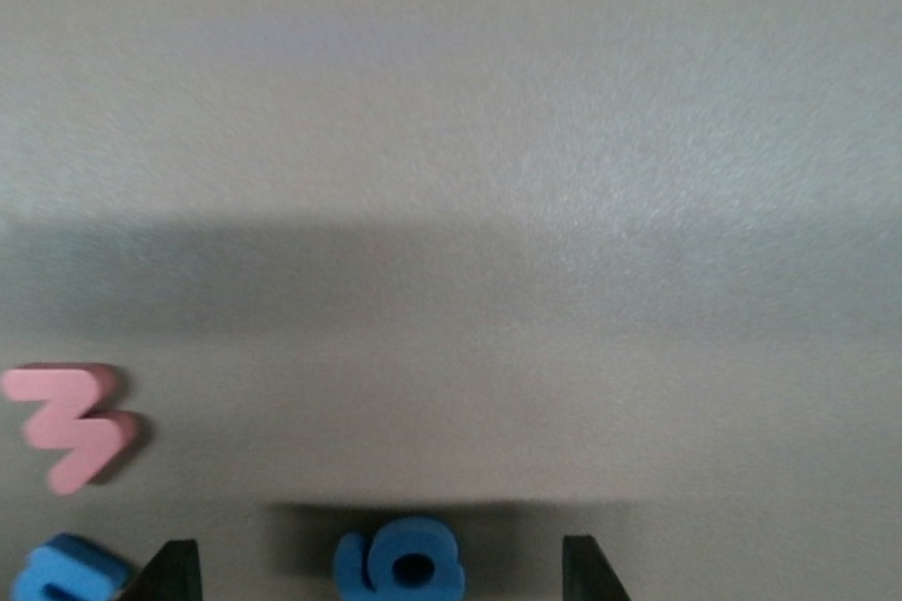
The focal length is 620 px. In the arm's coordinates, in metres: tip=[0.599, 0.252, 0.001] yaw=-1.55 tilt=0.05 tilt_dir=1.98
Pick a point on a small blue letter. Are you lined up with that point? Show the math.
Small blue letter: at (398, 563)
Where the gripper would land: (382, 546)
Offset right in the picture ~ 0.004 m
Offset up in the picture ~ -0.006 m
Picture right, in the arm's axes = (cos(yaw), sin(yaw)) = (cos(-1.55), sin(-1.55)) = (0.021, -1.000)
Picture up, in the arm's axes = (-sin(yaw), cos(yaw)) = (1.000, 0.021)
Move = offset right * picture right + offset up * picture up = 0.004 * (0.021, -1.000) + (-0.006) * (1.000, 0.021) = (-0.006, -0.004) m
Target = tip + move = (0.599, 0.252) + (-0.006, -0.004) = (0.593, 0.248) m
Length of the move = sqrt((-0.006)**2 + (-0.004)**2) = 0.007 m
Lined up (within 0.02 m)? 0.007 < 0.02, so yes
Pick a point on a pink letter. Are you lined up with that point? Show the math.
Pink letter: at (67, 423)
Where the gripper would land: (382, 546)
Offset right in the picture ~ -0.081 m
Offset up in the picture ~ 0.035 m
Picture right, in the arm's axes = (cos(yaw), sin(yaw)) = (cos(-1.55), sin(-1.55)) = (0.021, -1.000)
Picture up, in the arm's axes = (-sin(yaw), cos(yaw)) = (1.000, 0.021)
Move = offset right * picture right + offset up * picture up = -0.081 * (0.021, -1.000) + 0.035 * (1.000, 0.021) = (0.033, 0.082) m
Target = tip + move = (0.599, 0.252) + (0.033, 0.082) = (0.632, 0.334) m
Length of the move = sqrt(0.033**2 + 0.082**2) = 0.088 m
Lined up (within 0.02 m)? 0.088 >= 0.02, so no
